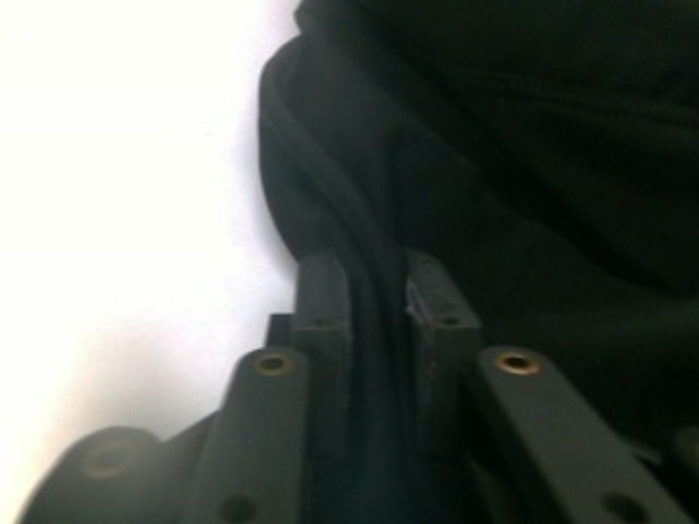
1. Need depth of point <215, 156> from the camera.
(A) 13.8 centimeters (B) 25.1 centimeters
A
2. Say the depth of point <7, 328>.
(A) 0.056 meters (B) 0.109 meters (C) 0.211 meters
B
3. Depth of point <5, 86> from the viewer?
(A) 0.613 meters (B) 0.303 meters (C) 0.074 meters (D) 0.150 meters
D
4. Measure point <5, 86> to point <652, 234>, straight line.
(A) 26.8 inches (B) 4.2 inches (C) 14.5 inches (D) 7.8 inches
D
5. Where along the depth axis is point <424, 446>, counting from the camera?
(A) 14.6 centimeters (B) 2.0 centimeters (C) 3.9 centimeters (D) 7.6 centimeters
D
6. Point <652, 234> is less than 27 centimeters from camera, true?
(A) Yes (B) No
A
